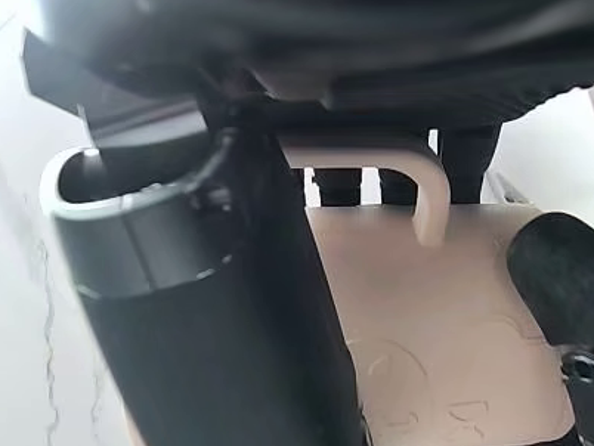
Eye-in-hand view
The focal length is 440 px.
Find the depth of pixel (401, 384). Report lengths in cm. 10.5 cm
Measure the straight-line distance from pixel (247, 80) to pixel (401, 384). Report lengths in cm. 7.9 cm
Is the camera more than 23 cm away from pixel (509, 238)? True or false? false
Of pixel (504, 232) and pixel (247, 80), which one is farther from the camera? pixel (504, 232)
Which is the far one, pixel (503, 219) or pixel (107, 90)? pixel (503, 219)
distance pixel (503, 219) and pixel (290, 319)
Report lengths in cm. 6.7 cm
